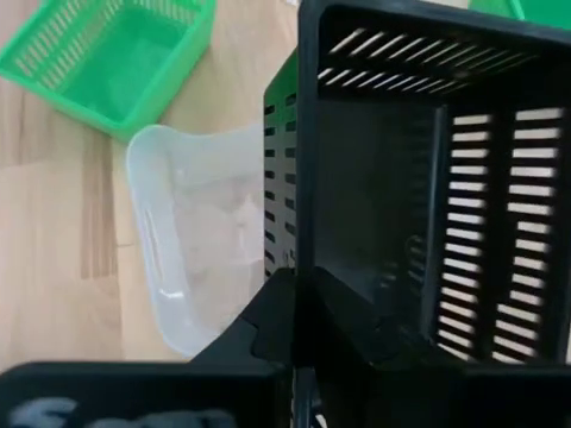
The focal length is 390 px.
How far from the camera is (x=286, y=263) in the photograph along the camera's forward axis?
0.114 meters

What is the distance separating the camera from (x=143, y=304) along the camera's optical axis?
26.8cm

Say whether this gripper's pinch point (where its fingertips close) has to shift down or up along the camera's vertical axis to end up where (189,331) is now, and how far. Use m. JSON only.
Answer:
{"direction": "down", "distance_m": 0.063}

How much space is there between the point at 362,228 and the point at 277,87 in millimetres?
74

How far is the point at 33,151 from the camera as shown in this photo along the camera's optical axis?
295 mm

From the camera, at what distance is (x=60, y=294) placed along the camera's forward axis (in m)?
0.264

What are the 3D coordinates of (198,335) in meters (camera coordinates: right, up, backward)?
(-0.061, -0.085, -0.265)

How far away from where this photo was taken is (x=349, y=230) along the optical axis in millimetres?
165

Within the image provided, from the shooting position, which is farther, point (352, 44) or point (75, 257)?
point (75, 257)

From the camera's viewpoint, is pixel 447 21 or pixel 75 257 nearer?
pixel 447 21

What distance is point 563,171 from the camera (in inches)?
5.26

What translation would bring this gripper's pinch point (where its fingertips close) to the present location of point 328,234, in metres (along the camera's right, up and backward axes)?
(0.015, 0.010, -0.054)

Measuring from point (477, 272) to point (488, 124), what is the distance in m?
0.060

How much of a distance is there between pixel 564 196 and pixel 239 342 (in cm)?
12.5

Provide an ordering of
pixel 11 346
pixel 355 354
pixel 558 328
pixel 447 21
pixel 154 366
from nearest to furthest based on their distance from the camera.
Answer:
pixel 154 366
pixel 355 354
pixel 447 21
pixel 558 328
pixel 11 346

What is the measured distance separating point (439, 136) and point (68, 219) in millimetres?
259

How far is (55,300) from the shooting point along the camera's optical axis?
263 millimetres

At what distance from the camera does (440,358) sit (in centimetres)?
5.9

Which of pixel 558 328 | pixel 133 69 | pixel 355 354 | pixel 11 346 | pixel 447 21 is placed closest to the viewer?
pixel 355 354

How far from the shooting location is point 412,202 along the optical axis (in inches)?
6.77

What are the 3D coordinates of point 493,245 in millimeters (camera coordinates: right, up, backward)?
(81, -12, -156)

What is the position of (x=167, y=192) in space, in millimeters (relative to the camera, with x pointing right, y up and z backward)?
(-93, 17, -295)

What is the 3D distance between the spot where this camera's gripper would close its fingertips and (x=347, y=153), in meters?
0.073

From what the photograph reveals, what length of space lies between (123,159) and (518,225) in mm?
268

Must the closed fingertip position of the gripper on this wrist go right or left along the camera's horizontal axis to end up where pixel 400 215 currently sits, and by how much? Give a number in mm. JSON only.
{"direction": "right", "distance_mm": 46}

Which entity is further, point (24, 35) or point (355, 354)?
point (24, 35)

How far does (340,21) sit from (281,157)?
0.131 ft
